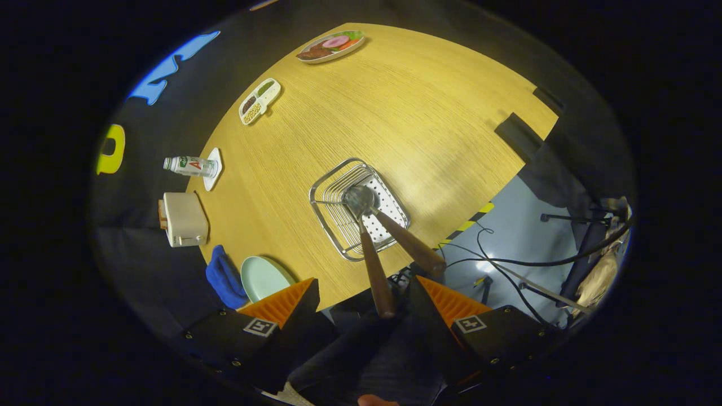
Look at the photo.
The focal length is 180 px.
<question>Which sits further from the lens, the pale green plate located at (264,278) or the wooden table located at (395,107)?</question>
<answer>The pale green plate</answer>
<question>Distance of the blue cloth located at (224,277) from camera < 70 cm? Write 1 for yes and 0 for no.</question>
<answer>1</answer>
<question>How far is the spot at pixel (418,74) from where the picture was taken?</question>
<answer>23.5 cm</answer>
<question>Distance from camera to the divided dish located at (259,100): does it exceed 80 cm? Write 1 for yes and 0 for no.</question>
<answer>0</answer>
<question>i need the depth for the spot at pixel (396,160)</question>
<answer>25.5 cm</answer>
<question>How far does the camera sit from the spot at pixel (483,202)?</question>
<answer>21.3 cm</answer>
